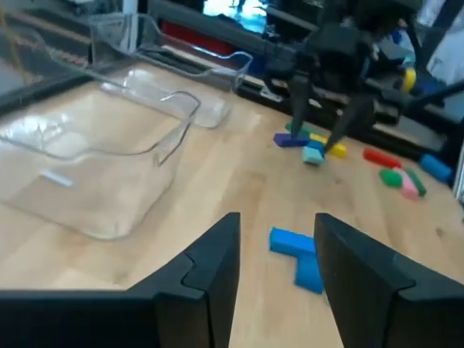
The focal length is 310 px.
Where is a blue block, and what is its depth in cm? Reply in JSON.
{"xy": [307, 279], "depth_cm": 31.3}
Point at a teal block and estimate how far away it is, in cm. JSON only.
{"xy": [312, 155], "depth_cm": 53.2}
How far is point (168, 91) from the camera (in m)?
0.606
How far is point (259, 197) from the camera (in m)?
0.422
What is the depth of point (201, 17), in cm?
220.7
